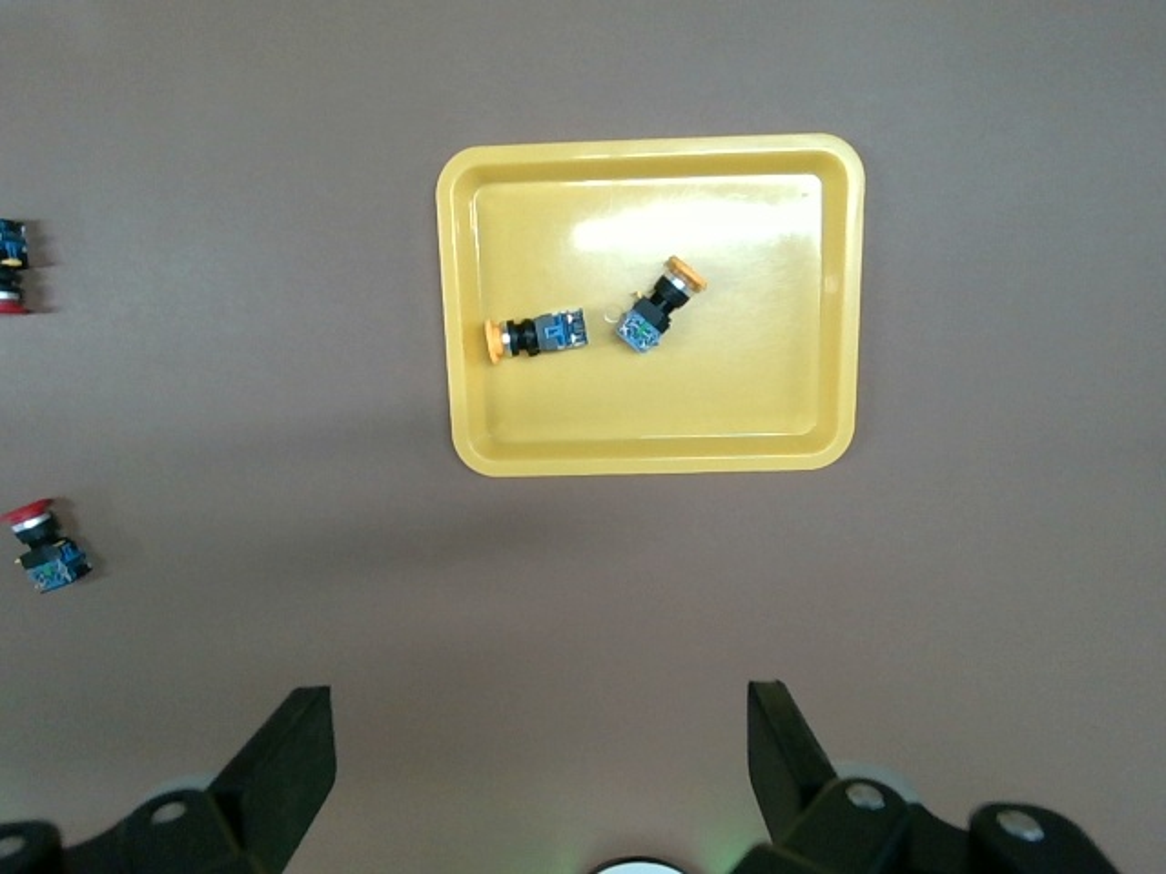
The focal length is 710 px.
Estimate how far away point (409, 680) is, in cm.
66.5
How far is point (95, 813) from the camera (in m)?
0.71
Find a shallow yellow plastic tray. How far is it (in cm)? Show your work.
Location: (560, 226)
Endpoints: (444, 312), (859, 300)
Span in pixels = √((859 − 444)² + (312 − 300)²) = 415 px
True span ≈ 33.3 cm
Distance from the camera = focal length × true span / span in pixels = 710 × 33.3 / 415 = 57.0 cm
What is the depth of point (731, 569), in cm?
63.1
